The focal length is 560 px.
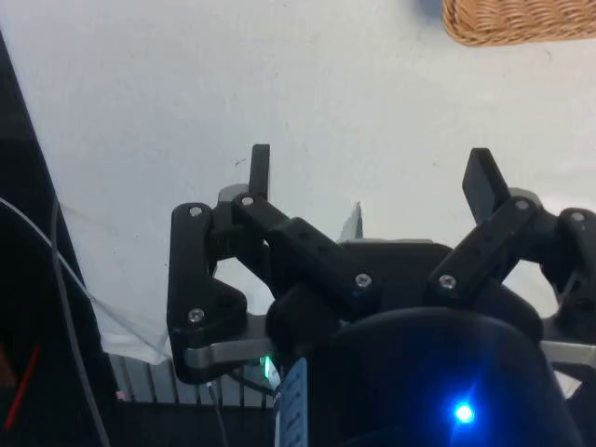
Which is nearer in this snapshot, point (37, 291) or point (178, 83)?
point (178, 83)

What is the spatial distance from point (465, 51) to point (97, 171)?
435 millimetres

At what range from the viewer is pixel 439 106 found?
60.2 cm

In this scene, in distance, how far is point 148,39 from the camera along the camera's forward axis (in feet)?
1.839

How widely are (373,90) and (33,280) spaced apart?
58.7cm

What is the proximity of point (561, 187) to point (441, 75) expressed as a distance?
217mm

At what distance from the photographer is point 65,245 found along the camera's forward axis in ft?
2.543

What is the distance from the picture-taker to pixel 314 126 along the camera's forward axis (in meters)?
0.624

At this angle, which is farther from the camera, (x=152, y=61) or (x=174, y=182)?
(x=174, y=182)

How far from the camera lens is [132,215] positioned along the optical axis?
731 mm

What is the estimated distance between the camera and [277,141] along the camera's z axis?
640 mm

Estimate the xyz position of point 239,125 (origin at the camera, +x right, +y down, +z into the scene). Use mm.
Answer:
(-66, -120, 627)

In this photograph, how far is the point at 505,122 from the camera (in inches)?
24.11

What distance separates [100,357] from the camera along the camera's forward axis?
0.967 meters

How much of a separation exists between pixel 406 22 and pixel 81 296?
60.7 cm

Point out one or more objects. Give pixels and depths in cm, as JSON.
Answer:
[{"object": "basket", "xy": [517, 20], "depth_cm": 48.4}]

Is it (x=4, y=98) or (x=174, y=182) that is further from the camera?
(x=174, y=182)

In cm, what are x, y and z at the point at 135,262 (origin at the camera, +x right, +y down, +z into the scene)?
(-23.0, 4.0, 79.4)
